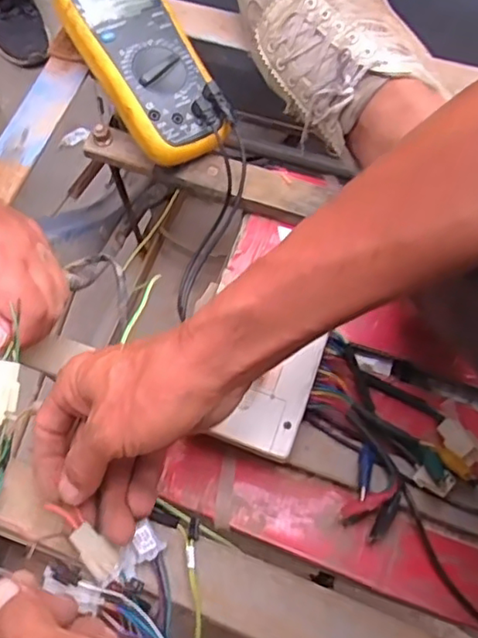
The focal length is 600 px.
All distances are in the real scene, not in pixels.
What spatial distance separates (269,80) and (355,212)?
0.820 feet

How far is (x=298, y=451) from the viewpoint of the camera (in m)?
0.433

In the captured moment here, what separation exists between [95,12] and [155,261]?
0.976ft

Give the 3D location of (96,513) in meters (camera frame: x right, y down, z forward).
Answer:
(-0.086, 0.115, 0.369)

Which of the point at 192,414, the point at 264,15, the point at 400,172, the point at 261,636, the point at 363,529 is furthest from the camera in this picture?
the point at 264,15

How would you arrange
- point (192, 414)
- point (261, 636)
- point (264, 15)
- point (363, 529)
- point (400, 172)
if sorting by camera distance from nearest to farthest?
point (400, 172) → point (192, 414) → point (261, 636) → point (363, 529) → point (264, 15)

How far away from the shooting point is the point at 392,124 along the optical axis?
16.35 inches

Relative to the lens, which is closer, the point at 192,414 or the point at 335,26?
the point at 192,414

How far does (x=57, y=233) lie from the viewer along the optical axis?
0.547 meters

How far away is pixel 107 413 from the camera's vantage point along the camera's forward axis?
32.5 cm

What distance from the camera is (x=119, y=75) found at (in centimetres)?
45.9

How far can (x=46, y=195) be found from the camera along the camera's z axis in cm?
94.5

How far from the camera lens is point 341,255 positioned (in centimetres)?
29.0

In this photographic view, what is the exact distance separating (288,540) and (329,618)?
0.059 m

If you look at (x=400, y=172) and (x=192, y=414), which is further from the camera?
(x=192, y=414)

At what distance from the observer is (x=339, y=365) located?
43.9 centimetres

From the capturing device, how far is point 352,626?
36.6 cm

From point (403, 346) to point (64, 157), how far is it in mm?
726

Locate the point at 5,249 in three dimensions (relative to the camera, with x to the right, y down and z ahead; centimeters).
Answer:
(-14.9, -4.5, 37.6)

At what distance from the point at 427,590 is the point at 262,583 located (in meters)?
0.109

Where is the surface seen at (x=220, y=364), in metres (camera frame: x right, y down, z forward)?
(-0.010, 0.022, 0.316)

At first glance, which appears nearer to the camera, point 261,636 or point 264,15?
point 261,636

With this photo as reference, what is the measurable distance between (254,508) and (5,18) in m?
0.948
